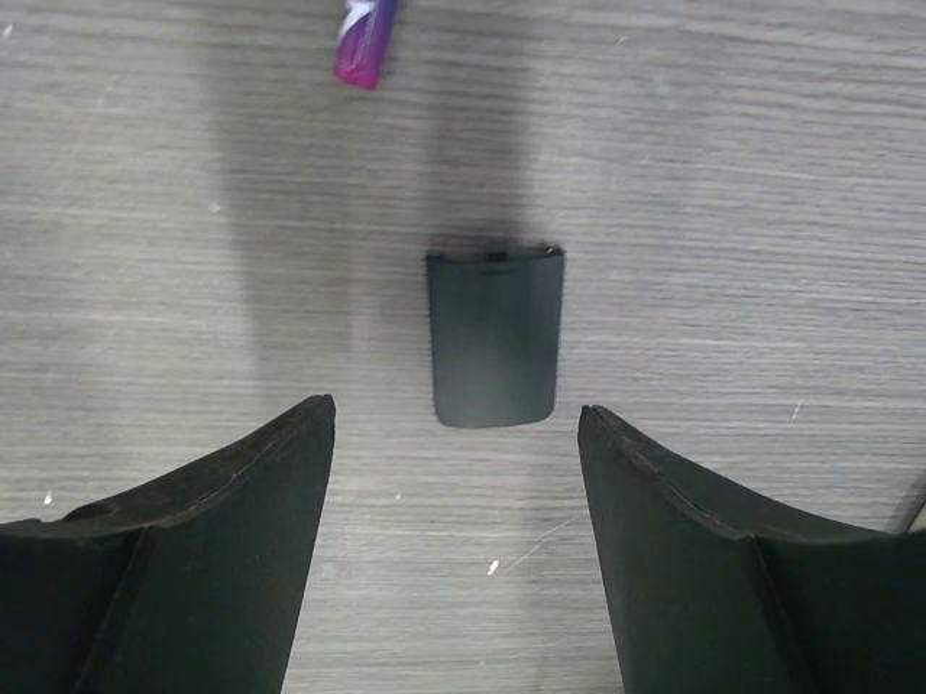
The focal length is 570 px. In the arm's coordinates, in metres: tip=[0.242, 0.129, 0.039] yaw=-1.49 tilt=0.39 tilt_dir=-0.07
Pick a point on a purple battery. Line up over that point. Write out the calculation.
Purple battery: pixel (363, 33)
Going straight down, the gripper lands at: (451, 370)
Offset right in the image ≈ -0.019 m
Offset up in the image ≈ 0.089 m
Image right, in the arm's axes = (cos(yaw), sin(yaw)) = (cos(-1.49), sin(-1.49)) = (0.081, -0.997)
Image up, in the arm's axes = (-sin(yaw), cos(yaw)) = (0.997, 0.081)
Move = offset right × image right + offset up × image up = -0.019 × (0.081, -0.997) + 0.089 × (0.997, 0.081) = (0.087, 0.026) m
Goal = tip + move = (0.242, 0.129) + (0.087, 0.026) = (0.329, 0.155) m
Length of the move = √(0.087² + 0.026²) = 0.091 m
Lined up to begin with (within 0.02 m)? 0.091 ≥ 0.02, so no
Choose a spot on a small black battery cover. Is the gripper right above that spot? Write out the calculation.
Small black battery cover: pixel (494, 336)
Going straight down, the gripper lands at: (451, 370)
Offset right in the image ≈ 0.012 m
Offset up in the image ≈ 0.011 m
Image right, in the arm's axes = (cos(yaw), sin(yaw)) = (cos(-1.49), sin(-1.49)) = (0.081, -0.997)
Image up, in the arm's axes = (-sin(yaw), cos(yaw)) = (0.997, 0.081)
Move = offset right × image right + offset up × image up = 0.012 × (0.081, -0.997) + 0.011 × (0.997, 0.081) = (0.012, -0.011) m
Goal = tip + move = (0.242, 0.129) + (0.012, -0.011) = (0.254, 0.118) m
Length of the move = √(0.012² + (-0.011)²) = 0.016 m
Lined up (within 0.02 m)? 0.016 < 0.02, so yes
